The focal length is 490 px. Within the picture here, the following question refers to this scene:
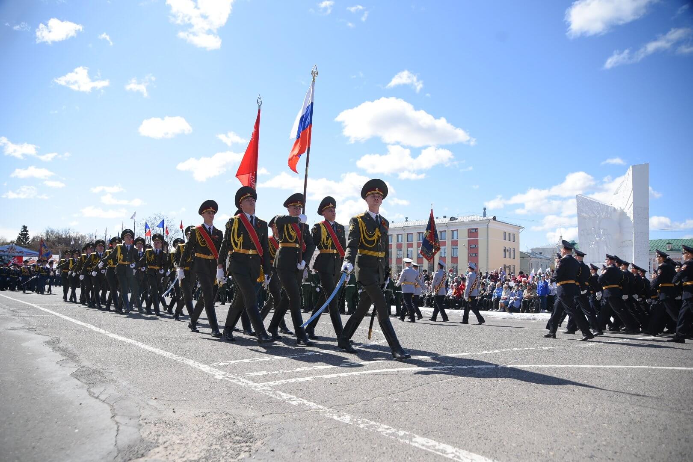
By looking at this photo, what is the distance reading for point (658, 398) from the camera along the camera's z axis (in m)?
4.52

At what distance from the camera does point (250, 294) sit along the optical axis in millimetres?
7516

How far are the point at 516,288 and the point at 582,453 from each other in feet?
66.6

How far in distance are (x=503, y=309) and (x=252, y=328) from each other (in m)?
15.4

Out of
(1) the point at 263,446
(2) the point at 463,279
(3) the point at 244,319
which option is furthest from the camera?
(2) the point at 463,279

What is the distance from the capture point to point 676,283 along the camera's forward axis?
10.2 meters

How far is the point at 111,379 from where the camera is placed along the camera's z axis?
4953 millimetres

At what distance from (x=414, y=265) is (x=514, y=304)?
832 cm

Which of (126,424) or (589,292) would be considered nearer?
(126,424)

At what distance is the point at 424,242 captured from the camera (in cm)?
2389

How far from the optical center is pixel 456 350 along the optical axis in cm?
749

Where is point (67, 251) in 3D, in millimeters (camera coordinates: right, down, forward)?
(-12384, 920, 21922)

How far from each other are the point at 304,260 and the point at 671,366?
5.42 metres

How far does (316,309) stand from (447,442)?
16.0 ft

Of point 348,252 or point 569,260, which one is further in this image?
point 569,260

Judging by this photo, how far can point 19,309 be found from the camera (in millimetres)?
13852

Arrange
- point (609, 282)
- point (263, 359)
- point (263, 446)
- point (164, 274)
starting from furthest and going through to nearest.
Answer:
point (164, 274), point (609, 282), point (263, 359), point (263, 446)

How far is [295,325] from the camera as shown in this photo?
7844 mm

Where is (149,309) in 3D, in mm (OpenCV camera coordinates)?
(-5955, 2373, 14938)

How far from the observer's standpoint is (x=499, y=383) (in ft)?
16.3

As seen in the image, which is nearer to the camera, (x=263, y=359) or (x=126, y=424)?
(x=126, y=424)

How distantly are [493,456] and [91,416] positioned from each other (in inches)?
114

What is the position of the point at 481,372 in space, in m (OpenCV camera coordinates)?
(1.52, 1.61, 5.59)
